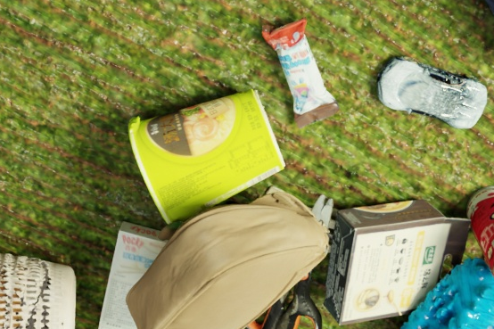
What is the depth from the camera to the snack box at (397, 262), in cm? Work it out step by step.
Edge pixels: (328, 259), (462, 259)
True size across the view ≈ 13.5 cm
Size in pixels = 462 − 328 = 134 px
Focal length ≈ 820 px
Distance from the camera = focal length × true size / size in pixels = 820 × 13.5 / 134 = 82.6 cm
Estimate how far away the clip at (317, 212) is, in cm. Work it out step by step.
Edge pixels: (265, 193), (328, 247)
True size across the view ≈ 8.4 cm
Size in pixels = √((328 − 265)² + (247 − 193)²) = 83 px
Distance from the camera = focal length × true size / size in pixels = 820 × 8.4 / 83 = 83.0 cm
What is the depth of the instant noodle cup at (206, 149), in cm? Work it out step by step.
Edge pixels: (142, 176), (271, 127)
True size across the view ≈ 13.0 cm
Size in pixels = √((271 − 142)² + (176 − 127)²) = 138 px
Distance from the camera = focal length × true size / size in pixels = 820 × 13.0 / 138 = 77.2 cm
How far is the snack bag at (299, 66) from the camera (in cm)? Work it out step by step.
Edge pixels: (284, 25), (320, 120)
True size across the view ≈ 9.5 cm
Size in pixels = √((320 − 284)² + (120 − 25)²) = 102 px
Distance from the camera = focal length × true size / size in pixels = 820 × 9.5 / 102 = 76.4 cm
